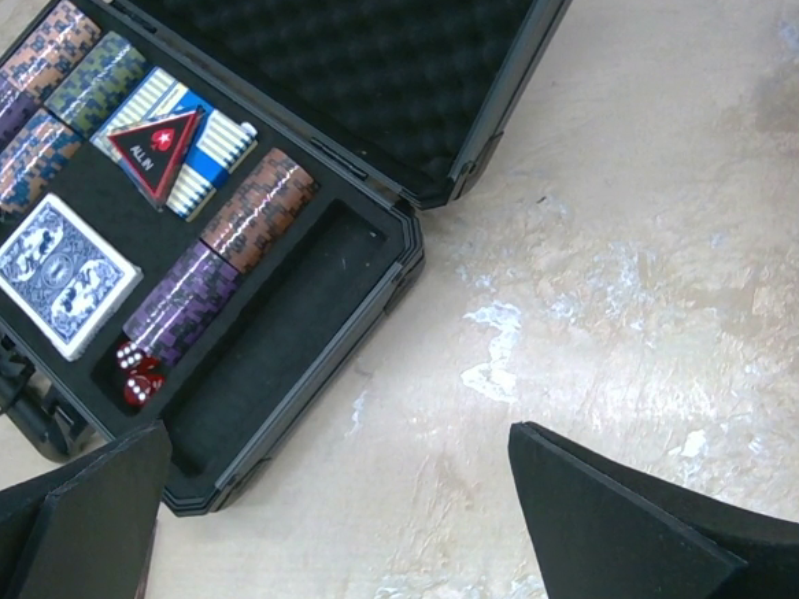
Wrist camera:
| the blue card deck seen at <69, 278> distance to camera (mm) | 361 |
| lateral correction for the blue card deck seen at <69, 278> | left |
